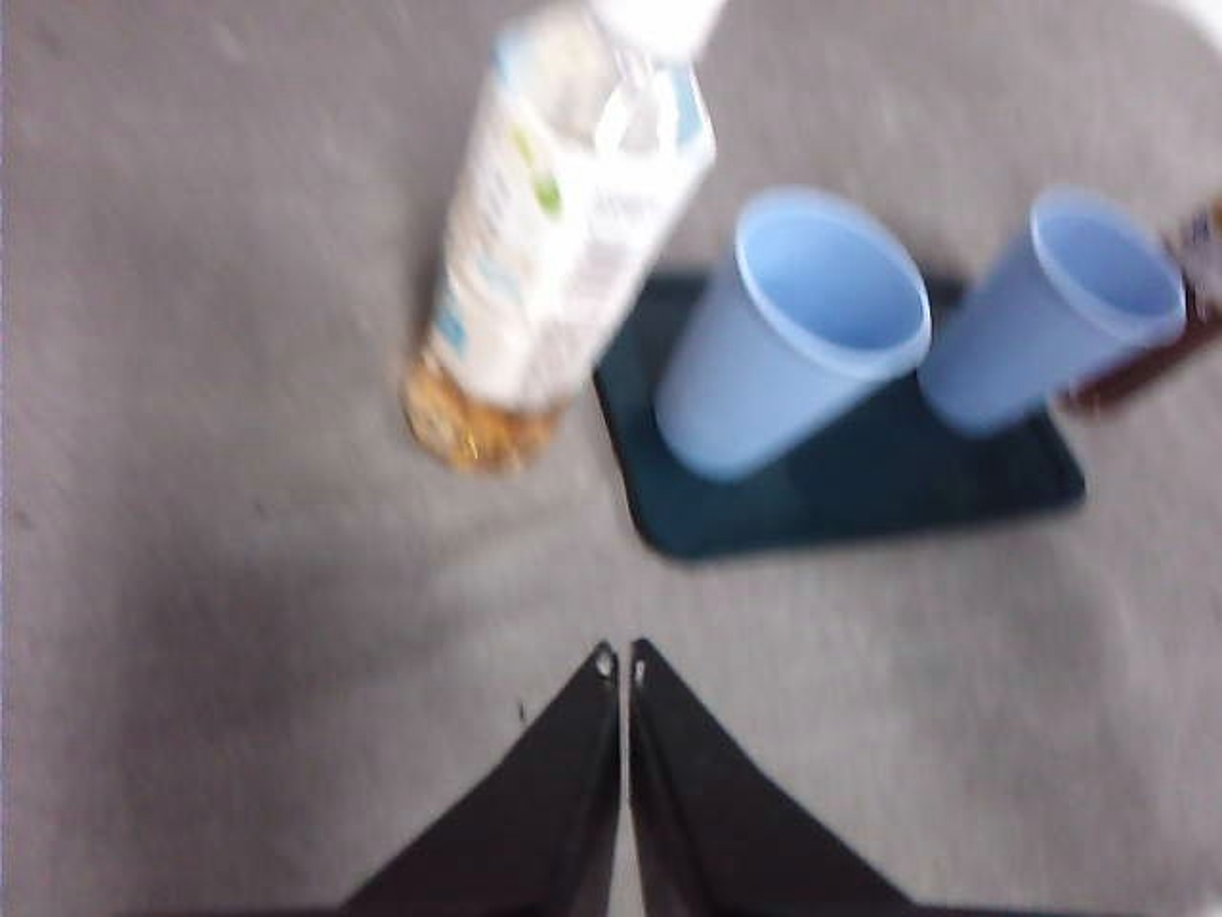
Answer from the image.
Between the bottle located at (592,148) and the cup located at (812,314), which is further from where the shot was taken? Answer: The cup.
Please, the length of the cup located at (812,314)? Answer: 12.2 centimeters.
